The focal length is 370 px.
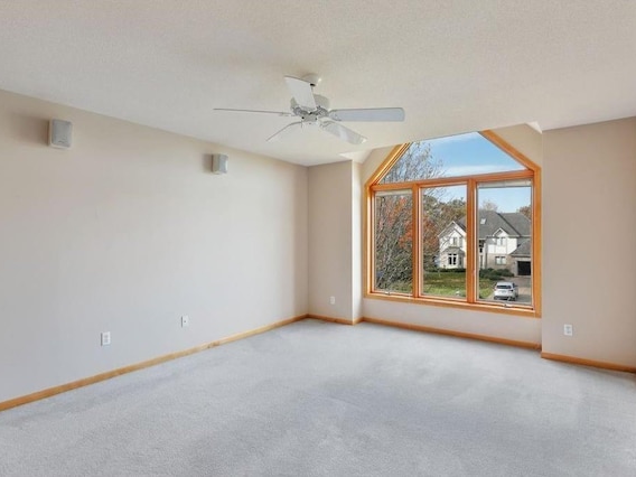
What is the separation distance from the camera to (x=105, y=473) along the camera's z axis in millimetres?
2060

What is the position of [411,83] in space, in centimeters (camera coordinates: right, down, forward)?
(69, -114, 273)

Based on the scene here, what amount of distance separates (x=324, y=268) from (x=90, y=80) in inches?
151

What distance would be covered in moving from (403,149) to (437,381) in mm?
3252

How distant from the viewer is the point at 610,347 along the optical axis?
142 inches

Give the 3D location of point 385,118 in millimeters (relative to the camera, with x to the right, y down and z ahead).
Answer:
(479, -853, 2623)

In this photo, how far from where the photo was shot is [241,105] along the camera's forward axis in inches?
126

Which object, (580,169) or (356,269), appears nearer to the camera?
(580,169)

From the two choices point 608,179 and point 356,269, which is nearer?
point 608,179

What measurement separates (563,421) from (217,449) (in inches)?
93.4

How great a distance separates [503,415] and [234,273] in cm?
324

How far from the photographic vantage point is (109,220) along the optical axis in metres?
3.47

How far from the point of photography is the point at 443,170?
5.03 m

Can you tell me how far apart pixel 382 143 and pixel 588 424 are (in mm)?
3276

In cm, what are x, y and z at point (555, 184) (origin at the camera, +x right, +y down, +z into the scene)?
(246, -56, 383)

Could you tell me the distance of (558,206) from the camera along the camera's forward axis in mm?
3825

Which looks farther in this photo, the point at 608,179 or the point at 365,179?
the point at 365,179

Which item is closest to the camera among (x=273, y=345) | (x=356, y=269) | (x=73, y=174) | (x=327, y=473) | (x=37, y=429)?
(x=327, y=473)

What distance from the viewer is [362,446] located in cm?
233

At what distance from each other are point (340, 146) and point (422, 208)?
61.3 inches

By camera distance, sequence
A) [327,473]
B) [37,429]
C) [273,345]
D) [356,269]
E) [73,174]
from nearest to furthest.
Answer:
1. [327,473]
2. [37,429]
3. [73,174]
4. [273,345]
5. [356,269]

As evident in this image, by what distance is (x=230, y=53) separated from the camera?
2297mm

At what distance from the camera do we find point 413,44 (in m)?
2.18
